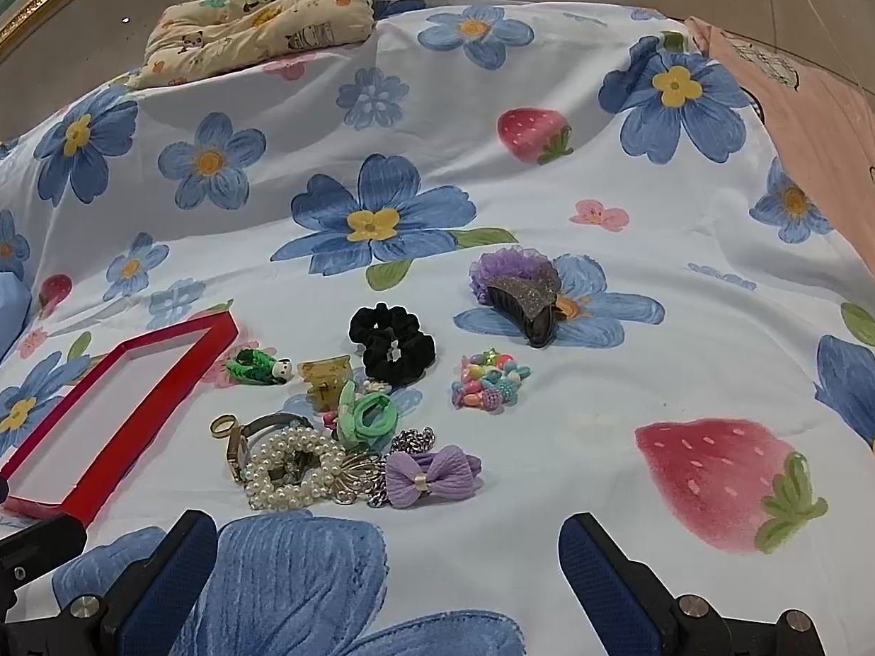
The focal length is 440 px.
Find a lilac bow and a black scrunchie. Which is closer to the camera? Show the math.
Lilac bow: at (444, 473), depth ≈ 21.2 cm
Black scrunchie: at (381, 325), depth ≈ 35.7 cm
Comparison: 21.2 < 35.7
Answer: lilac bow
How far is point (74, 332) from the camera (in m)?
0.620
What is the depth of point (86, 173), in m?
0.575
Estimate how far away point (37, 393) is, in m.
0.509
